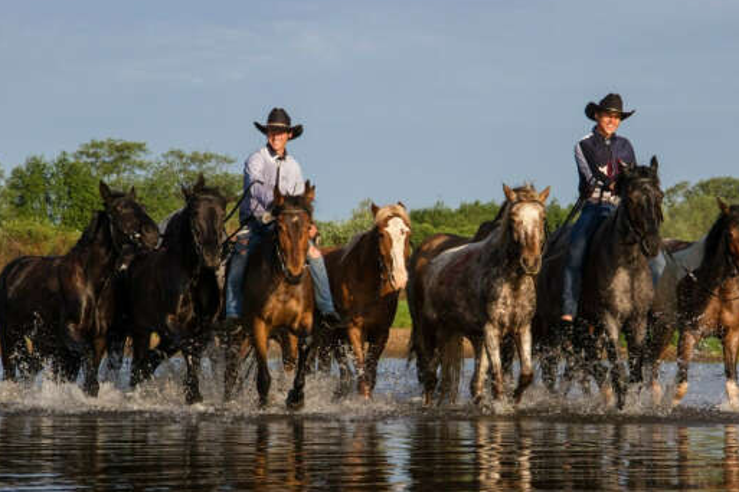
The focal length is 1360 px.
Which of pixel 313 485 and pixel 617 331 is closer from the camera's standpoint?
pixel 313 485

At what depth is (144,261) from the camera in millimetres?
15860

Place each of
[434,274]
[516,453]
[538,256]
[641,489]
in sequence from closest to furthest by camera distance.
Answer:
1. [641,489]
2. [516,453]
3. [538,256]
4. [434,274]

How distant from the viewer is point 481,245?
584 inches

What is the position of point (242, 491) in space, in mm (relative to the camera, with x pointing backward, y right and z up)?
(-7919, -739, -1433)

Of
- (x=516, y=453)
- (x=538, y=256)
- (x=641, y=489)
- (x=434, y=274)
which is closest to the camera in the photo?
(x=641, y=489)

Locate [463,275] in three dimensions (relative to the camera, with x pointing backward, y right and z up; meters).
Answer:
(-14.79, 1.02, -0.32)

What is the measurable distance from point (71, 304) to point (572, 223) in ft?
18.9

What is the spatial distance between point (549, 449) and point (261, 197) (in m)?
5.60

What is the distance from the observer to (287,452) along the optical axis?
33.8 ft

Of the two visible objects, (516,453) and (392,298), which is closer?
(516,453)

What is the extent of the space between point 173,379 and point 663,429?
6491 mm

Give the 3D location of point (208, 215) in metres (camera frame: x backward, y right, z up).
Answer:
(-14.50, -1.72, 0.33)

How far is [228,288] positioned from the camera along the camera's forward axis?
14.6 meters

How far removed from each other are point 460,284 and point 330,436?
3.48 m

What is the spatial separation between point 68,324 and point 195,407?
1.82m

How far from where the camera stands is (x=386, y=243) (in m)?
14.7

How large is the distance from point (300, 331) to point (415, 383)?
35.0ft

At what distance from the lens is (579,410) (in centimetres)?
1488

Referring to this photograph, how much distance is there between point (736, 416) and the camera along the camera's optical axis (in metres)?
14.5

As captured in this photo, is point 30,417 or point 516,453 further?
point 30,417

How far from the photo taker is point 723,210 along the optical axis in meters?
15.4

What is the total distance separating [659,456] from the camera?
9.86m
